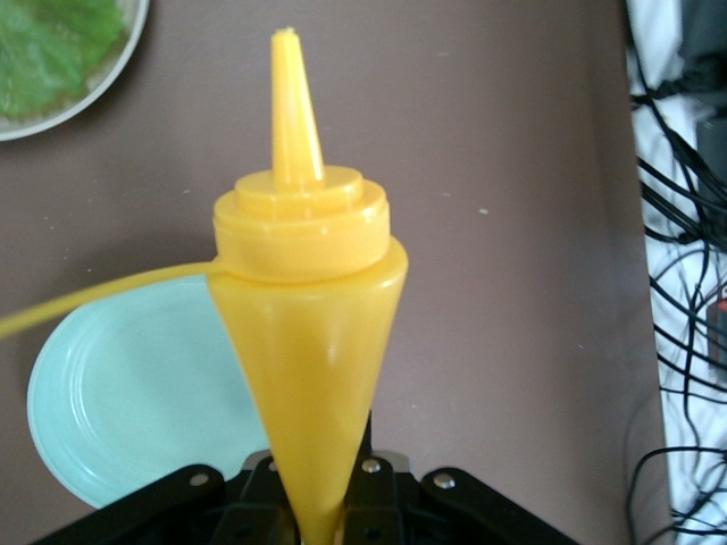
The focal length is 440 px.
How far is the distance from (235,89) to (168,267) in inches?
4.97

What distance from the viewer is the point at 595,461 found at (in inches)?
18.37

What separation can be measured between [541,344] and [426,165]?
202 mm

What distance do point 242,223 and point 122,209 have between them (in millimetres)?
240

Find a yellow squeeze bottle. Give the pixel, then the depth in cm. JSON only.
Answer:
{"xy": [306, 341], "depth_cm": 9.0}

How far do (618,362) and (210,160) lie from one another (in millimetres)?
420

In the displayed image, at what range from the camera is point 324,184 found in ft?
0.305

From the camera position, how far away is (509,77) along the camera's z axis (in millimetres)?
331

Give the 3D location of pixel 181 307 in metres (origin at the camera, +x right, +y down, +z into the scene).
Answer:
(-0.127, 0.022, 0.300)

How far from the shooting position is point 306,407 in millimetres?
96

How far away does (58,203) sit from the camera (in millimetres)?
272

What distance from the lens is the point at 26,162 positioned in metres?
0.263

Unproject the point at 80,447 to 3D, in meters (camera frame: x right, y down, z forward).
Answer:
(-0.199, 0.121, 0.303)

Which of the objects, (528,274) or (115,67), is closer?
(115,67)

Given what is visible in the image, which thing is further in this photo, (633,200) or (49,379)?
(633,200)

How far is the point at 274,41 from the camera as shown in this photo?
245 millimetres

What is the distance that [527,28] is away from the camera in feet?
1.066

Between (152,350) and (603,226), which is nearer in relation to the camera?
(152,350)
